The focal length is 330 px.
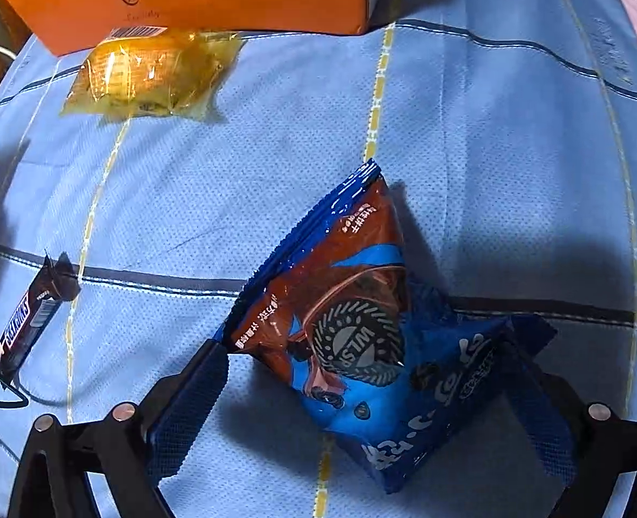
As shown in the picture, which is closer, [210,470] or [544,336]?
[544,336]

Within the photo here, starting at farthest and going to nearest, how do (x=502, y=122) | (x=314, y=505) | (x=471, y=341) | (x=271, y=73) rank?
(x=271, y=73) > (x=502, y=122) > (x=314, y=505) > (x=471, y=341)

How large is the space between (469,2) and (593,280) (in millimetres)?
200

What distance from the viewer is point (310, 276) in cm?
11.1

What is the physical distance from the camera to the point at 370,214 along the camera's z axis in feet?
0.362

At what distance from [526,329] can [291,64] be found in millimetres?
178

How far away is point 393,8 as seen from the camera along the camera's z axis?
0.166m

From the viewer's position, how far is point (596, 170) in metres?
0.131

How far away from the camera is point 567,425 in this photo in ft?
0.180

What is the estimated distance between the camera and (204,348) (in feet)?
0.342

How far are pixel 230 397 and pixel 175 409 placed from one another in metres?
0.059

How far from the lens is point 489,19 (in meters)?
0.159

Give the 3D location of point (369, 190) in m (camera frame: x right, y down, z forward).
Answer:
(0.018, -0.024, 0.115)

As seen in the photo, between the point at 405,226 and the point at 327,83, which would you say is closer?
the point at 405,226

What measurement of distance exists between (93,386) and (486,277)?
210mm

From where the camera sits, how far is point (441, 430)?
0.340 ft

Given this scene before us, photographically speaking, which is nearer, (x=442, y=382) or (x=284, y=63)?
(x=442, y=382)

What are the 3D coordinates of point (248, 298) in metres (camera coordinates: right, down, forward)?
(-0.025, 0.014, 0.119)

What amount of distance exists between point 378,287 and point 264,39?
17.2 cm

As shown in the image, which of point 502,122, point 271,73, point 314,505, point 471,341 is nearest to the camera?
point 471,341

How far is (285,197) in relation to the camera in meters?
0.150

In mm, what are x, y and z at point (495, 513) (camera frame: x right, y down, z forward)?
(77, 123, 105)

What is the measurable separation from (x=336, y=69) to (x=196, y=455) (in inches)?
8.24
